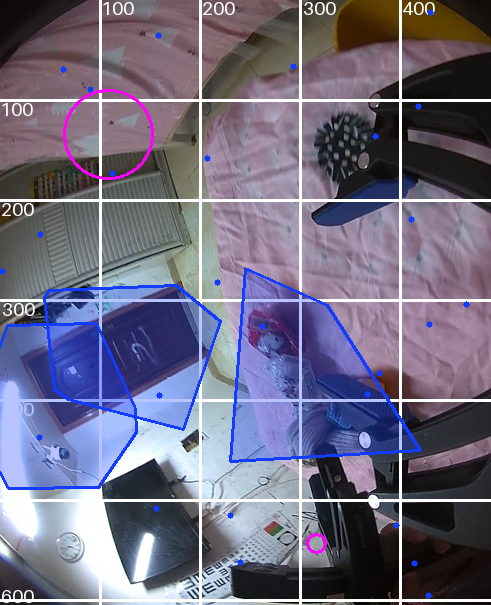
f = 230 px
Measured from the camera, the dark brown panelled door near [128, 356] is 7.0 feet away.
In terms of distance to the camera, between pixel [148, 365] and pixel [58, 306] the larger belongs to pixel [148, 365].
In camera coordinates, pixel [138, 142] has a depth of 3.6 feet.
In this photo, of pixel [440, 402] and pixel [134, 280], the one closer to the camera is pixel [440, 402].
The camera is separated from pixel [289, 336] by 0.7 feet.
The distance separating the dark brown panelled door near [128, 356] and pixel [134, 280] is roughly 2.7 feet.
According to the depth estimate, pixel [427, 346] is 0.4 feet from the camera.
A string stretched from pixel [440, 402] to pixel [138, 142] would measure 5.7 feet.
